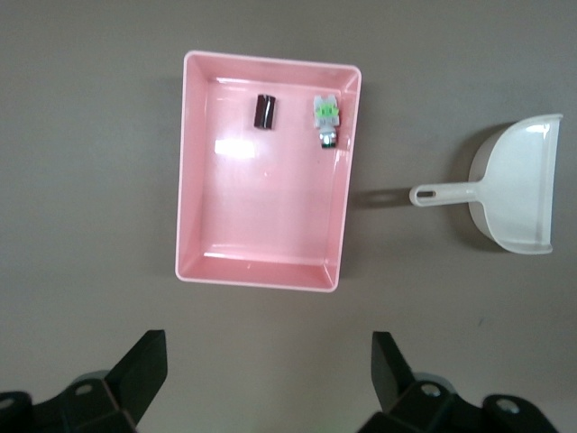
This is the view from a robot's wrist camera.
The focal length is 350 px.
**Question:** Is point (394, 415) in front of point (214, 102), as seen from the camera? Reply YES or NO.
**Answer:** YES

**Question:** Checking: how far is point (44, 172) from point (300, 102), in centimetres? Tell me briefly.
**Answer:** It's about 44.4 cm.

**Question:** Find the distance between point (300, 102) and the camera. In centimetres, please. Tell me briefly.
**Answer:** 57.5 cm from the camera.

